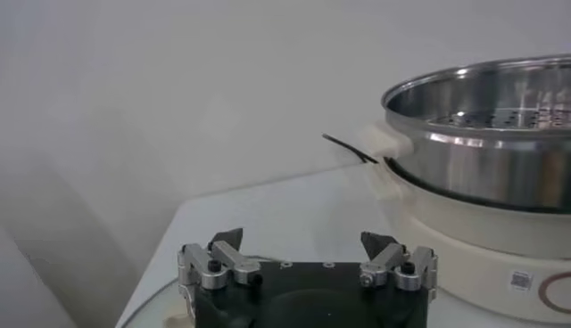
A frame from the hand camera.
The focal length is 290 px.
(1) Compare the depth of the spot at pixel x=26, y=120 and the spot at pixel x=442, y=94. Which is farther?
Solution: spot at pixel x=26, y=120
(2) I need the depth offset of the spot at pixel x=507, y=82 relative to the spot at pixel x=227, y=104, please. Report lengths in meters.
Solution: -0.201
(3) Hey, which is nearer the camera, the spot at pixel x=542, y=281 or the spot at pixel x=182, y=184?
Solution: spot at pixel x=542, y=281
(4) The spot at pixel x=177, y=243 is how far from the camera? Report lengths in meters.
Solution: 0.554
